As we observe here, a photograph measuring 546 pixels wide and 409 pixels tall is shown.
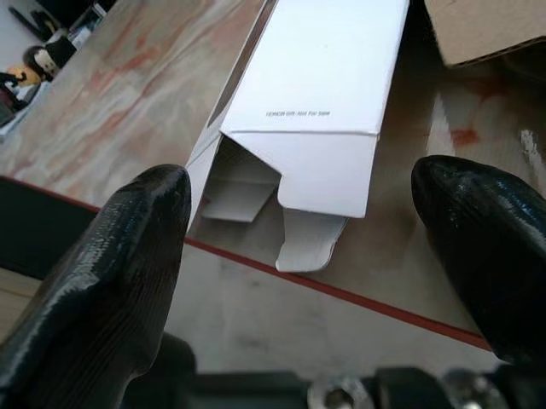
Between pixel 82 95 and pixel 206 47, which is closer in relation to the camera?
pixel 206 47

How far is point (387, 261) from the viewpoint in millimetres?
100

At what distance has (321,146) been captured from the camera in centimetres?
9.9

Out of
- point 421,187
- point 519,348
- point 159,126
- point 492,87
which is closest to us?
point 519,348

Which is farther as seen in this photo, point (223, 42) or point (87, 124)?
point (87, 124)

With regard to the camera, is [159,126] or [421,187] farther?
[159,126]

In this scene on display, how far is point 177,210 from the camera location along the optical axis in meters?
0.08

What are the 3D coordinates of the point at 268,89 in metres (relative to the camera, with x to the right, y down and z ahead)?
(0.000, -0.040, 0.124)

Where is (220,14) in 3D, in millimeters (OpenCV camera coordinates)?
(-41, -158, 292)

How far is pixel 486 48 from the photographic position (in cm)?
8.1

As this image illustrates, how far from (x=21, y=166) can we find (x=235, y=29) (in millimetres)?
288

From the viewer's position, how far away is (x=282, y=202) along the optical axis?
0.318 ft

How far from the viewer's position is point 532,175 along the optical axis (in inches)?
3.60

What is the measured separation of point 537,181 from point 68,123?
1.335 feet

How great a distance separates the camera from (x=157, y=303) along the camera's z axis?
0.225 ft

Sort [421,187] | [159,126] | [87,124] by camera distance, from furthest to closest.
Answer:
[87,124] > [159,126] > [421,187]

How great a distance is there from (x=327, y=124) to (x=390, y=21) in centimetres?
4.4

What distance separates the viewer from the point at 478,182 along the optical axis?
2.74 inches

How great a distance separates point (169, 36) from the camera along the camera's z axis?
1.100 ft

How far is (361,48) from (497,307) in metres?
0.09

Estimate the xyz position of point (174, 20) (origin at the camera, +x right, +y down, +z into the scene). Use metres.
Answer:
(-0.096, -0.185, 0.353)

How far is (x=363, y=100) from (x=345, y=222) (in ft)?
0.12

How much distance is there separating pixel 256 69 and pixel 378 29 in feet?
0.15
